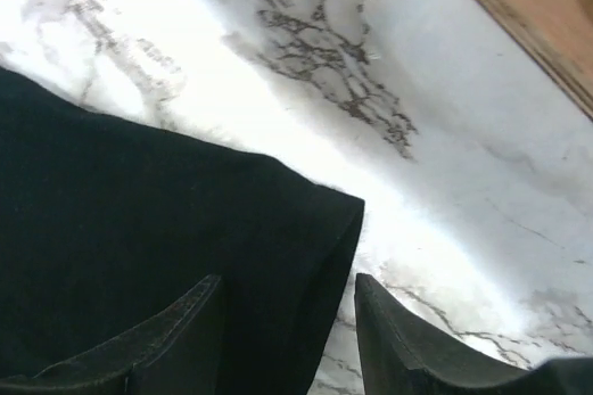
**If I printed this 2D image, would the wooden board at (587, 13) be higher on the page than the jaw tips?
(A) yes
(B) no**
(A)

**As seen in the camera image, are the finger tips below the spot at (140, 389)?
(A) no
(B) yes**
(A)

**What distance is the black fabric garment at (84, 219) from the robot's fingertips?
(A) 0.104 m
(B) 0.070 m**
(B)

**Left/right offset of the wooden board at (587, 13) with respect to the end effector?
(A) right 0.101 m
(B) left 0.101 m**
(A)

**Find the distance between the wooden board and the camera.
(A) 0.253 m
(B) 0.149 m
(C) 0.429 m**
(B)

